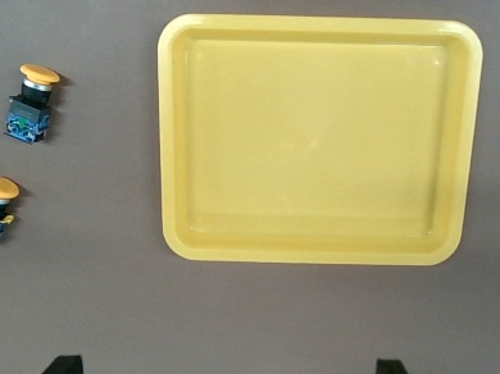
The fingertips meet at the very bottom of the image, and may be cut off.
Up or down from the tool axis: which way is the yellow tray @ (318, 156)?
up
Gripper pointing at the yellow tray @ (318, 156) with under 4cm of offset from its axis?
Nope
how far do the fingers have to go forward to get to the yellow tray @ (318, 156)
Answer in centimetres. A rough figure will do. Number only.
40
